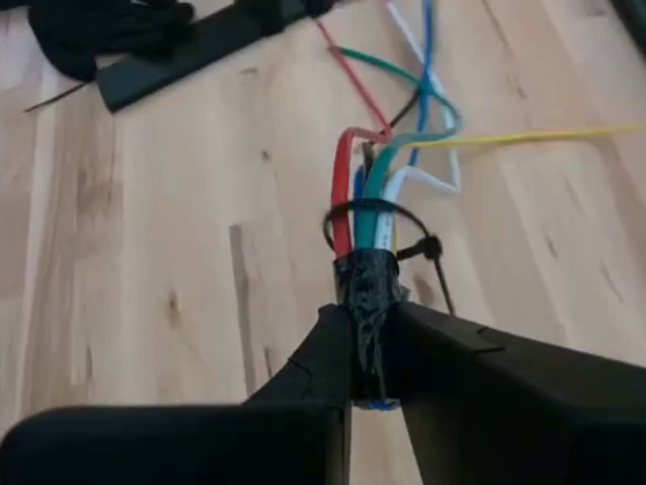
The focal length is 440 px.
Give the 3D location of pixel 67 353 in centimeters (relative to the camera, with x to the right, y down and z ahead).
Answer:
(-19.7, 8.6, 33.8)

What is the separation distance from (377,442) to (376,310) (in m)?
0.216

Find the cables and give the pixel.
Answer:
(369, 181)

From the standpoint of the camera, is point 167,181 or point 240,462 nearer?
point 240,462

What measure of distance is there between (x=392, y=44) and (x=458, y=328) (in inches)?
14.88

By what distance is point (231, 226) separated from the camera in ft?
1.172

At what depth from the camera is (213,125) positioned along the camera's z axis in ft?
1.299

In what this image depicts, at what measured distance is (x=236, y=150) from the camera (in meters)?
0.383

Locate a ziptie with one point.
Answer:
(430, 247)

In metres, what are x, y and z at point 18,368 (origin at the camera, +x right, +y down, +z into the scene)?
(-0.235, 0.098, 0.339)

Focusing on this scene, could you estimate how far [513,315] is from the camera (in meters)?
0.300

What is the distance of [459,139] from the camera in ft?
1.163

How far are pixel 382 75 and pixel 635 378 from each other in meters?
0.376

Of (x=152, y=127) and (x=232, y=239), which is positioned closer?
(x=232, y=239)

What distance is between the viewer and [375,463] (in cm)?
28.0

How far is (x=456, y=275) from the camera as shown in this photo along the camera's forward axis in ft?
1.036

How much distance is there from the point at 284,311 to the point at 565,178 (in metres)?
0.234

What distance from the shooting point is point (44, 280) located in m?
0.364

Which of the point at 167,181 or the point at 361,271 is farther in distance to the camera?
the point at 167,181
